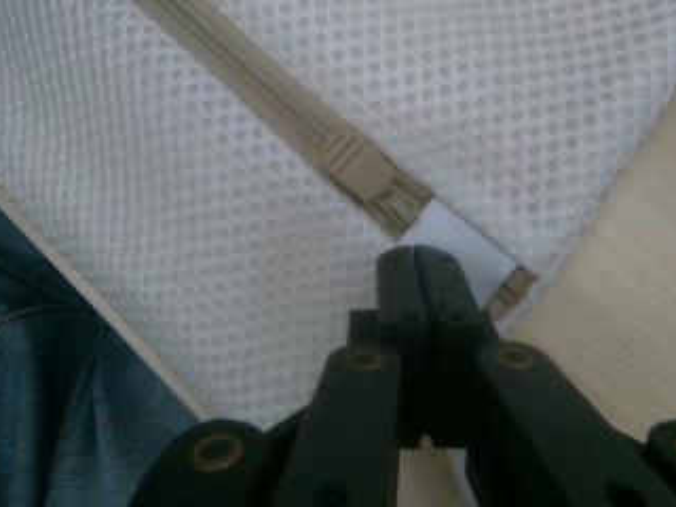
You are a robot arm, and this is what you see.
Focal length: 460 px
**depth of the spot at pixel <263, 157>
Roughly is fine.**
0.12 m

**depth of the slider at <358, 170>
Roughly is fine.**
0.12 m

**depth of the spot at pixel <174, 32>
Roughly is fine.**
0.13 m

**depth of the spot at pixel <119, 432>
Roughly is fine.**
0.18 m

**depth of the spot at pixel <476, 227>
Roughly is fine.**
0.10 m

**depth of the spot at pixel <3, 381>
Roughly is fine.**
0.19 m

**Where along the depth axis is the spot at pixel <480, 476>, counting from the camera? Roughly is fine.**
0.07 m

